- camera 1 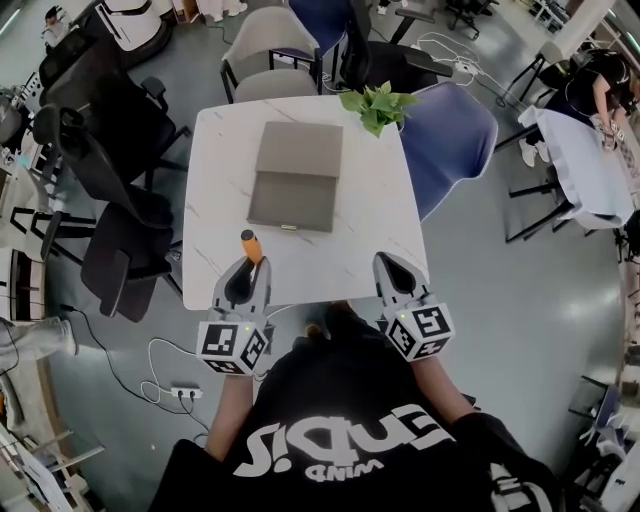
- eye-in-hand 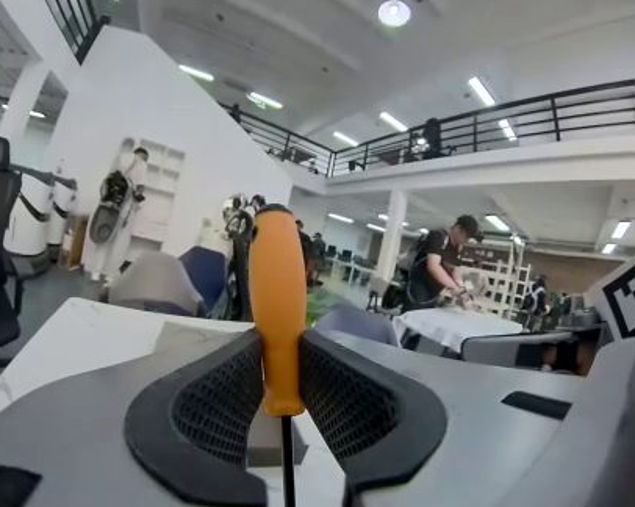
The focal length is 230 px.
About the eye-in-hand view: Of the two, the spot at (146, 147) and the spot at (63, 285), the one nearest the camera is the spot at (63, 285).
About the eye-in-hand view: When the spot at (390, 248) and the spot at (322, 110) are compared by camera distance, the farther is the spot at (322, 110).
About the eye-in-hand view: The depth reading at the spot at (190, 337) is 0.5 meters.
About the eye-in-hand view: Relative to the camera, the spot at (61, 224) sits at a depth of 1.8 meters.
